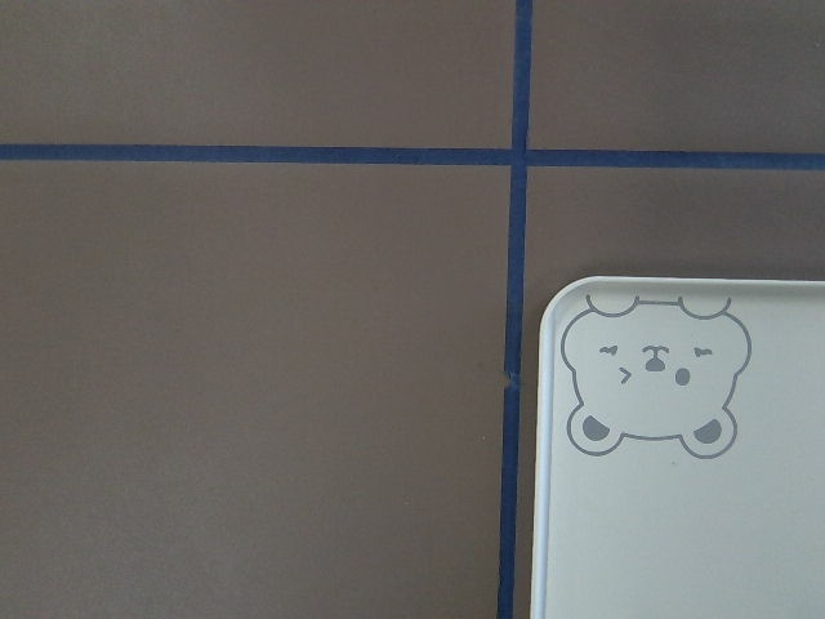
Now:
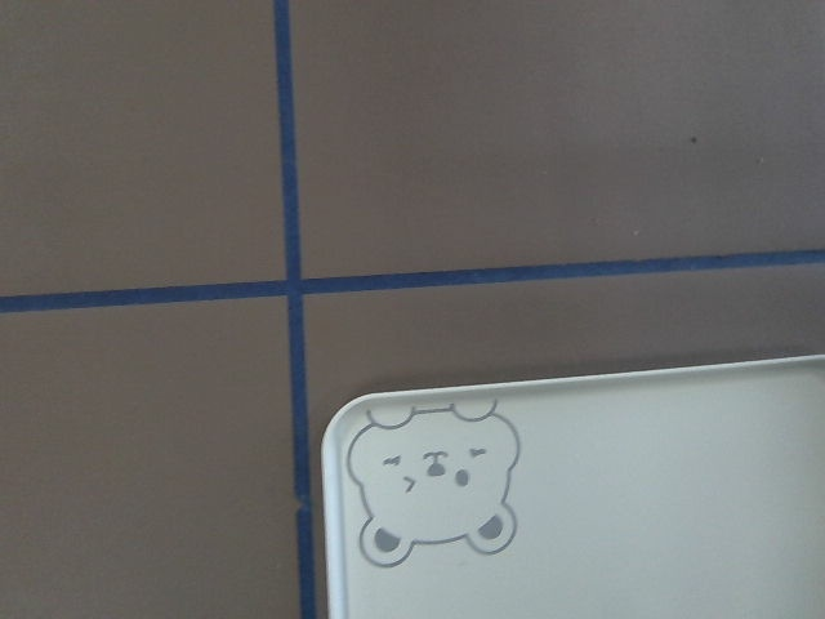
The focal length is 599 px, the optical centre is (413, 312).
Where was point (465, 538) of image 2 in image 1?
[679, 438]
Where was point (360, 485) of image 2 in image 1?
[573, 370]
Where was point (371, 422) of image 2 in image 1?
[590, 307]
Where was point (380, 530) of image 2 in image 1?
[590, 418]
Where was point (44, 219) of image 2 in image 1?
[276, 72]
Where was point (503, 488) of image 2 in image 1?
[726, 393]
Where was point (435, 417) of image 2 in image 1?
[660, 309]
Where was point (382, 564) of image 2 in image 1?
[588, 451]
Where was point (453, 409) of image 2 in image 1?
[680, 303]
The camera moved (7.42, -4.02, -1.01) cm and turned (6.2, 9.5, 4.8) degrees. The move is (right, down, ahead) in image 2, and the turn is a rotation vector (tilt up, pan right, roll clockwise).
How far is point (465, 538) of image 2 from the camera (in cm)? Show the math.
In image 1: (679, 438)
Lens distortion: small
Corrected for the turn = (679, 438) rotated by (-6.2, -9.5, -4.8) degrees = (584, 480)
Disparity in x = 584 - 465 = 119 px
Pixels from centre = 584 - 413 = 171 px
Depth = (focal length * move right - pixels from centre * move ahead) / disparity = (599 * 7.42 - 171 * (-1.01)) / 119 = (4444.58 - (-172.71)) / 119 = 4617.29 / 119 = 38.8 cm
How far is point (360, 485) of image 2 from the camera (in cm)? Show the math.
In image 1: (573, 370)
Lens distortion: small
Corrected for the turn = (573, 370) rotated by (-6.2, -9.5, -4.8) degrees = (479, 424)
Disparity in x = 479 - 360 = 119 px
Pixels from centre = 479 - 413 = 66 px
Depth = (focal length * move right - pixels from centre * move ahead) / disparity = (599 * 7.42 - 66 * (-1.01)) / 119 = (4444.58 - (-66.66)) / 119 = 4511.24 / 119 = 37.9 cm
